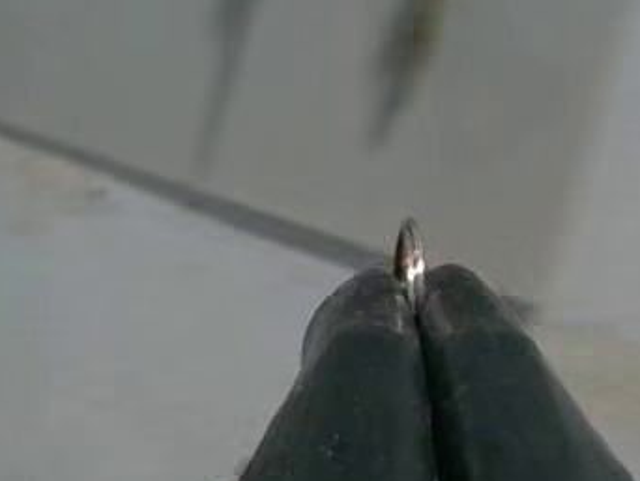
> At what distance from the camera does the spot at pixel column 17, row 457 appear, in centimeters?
The camera is 43.8 centimeters from the spot at pixel column 17, row 457.
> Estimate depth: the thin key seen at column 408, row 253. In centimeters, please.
Looks like 10.6 centimeters.
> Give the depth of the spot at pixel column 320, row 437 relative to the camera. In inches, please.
Depth: 2.5 inches.
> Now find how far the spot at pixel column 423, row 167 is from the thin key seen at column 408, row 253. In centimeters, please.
Straight line: 16.7 centimeters.
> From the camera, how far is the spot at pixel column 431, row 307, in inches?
It's about 3.3 inches away.
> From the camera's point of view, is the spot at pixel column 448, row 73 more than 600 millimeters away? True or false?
False
